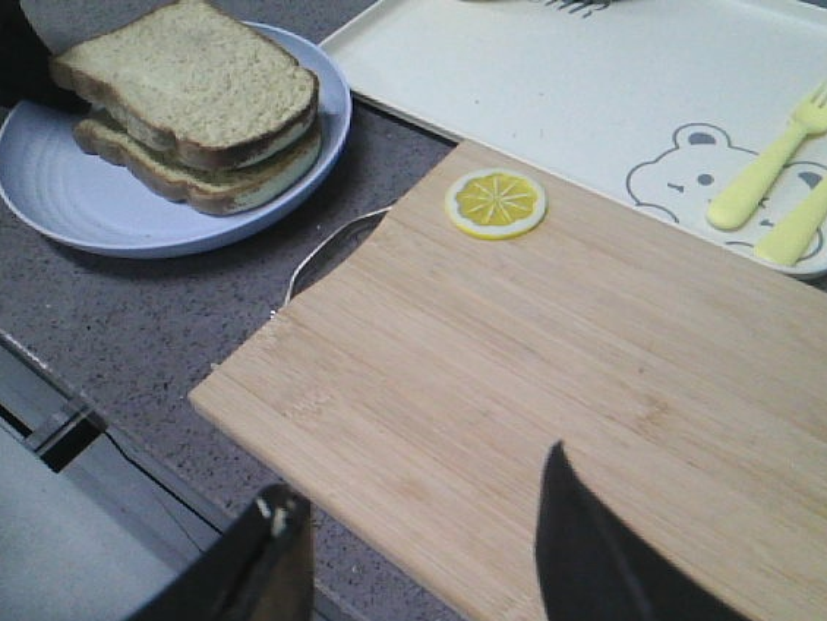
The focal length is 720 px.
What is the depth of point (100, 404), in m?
0.37
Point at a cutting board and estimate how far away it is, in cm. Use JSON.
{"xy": [704, 384], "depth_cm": 34.1}
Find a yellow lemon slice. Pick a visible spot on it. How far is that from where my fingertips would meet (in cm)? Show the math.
Where the fingertips would meet: at (423, 532), depth ≈ 11.7 cm
Yellow lemon slice: at (492, 204), depth ≈ 41.6 cm
Ahead = object depth - fingertip depth = 41.6 - 11.7 = 29.9 cm
Right of the fingertips ≈ 4.7 cm
Down from the fingertips ≈ -10.7 cm
Total distance = √(ahead² + right² + down²) = √(29.9² + 4.7² + (-10.7)²) = 32.1 cm
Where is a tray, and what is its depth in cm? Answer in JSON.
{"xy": [638, 101], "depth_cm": 49.3}
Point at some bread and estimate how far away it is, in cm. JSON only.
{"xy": [193, 81], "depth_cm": 44.1}
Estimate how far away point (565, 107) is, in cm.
49.4
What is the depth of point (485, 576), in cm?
29.3
